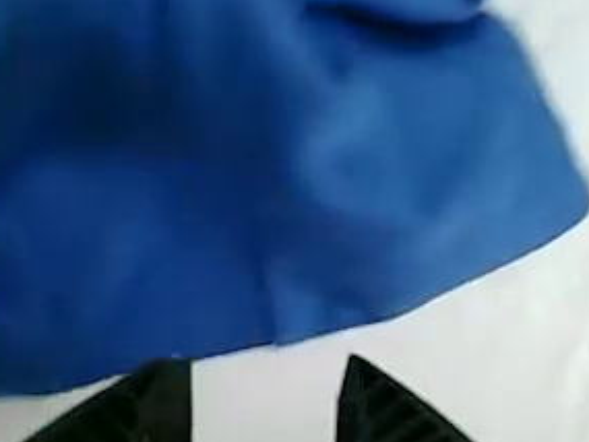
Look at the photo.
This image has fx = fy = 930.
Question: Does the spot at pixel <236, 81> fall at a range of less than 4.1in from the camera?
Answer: No

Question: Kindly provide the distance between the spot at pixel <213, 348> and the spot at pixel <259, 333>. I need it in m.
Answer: 0.010m

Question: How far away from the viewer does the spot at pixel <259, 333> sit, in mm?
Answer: 191mm

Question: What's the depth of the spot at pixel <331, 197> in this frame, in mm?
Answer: 141mm

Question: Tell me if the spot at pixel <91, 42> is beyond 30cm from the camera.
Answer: No

